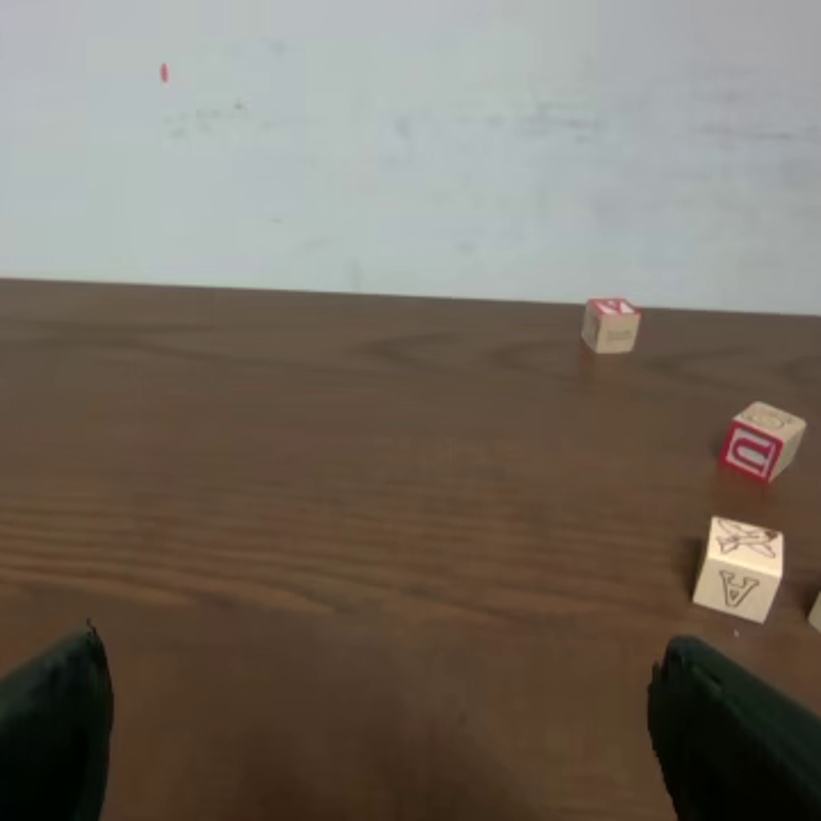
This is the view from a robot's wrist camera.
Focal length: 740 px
Centring the pale block located at 740,573 horizontally in the photo means moving it to the left.
In this shot, the vertical image direction of the pale block located at 740,573 with respect to the red-faced cube located at 767,432 is down.
To be in the horizontal centre of the wrist-camera image, the red-faced cube located at 767,432 would need to be nudged to the left.
